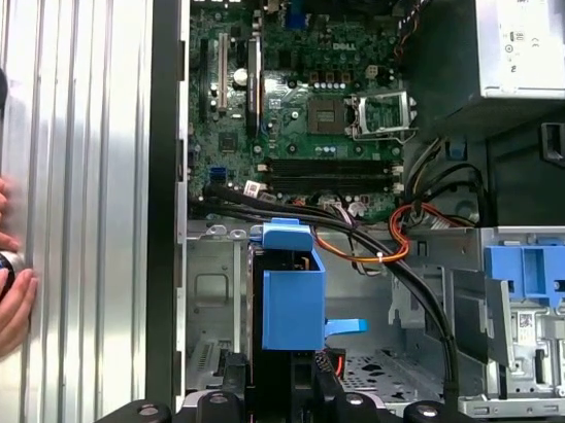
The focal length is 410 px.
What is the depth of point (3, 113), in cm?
46.3
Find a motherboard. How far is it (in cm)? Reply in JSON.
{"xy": [300, 105], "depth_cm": 46.1}
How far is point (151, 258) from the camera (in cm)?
28.5
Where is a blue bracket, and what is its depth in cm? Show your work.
Position in the image: (545, 275)
Endpoints: (535, 246), (535, 300)
Apparent size = 300 - 246 = 54 px
Actual size ≈ 4.0 cm
Depth = focal length * actual size / apparent size = 410 * 4.0 / 54 = 30.4 cm
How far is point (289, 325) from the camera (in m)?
0.13
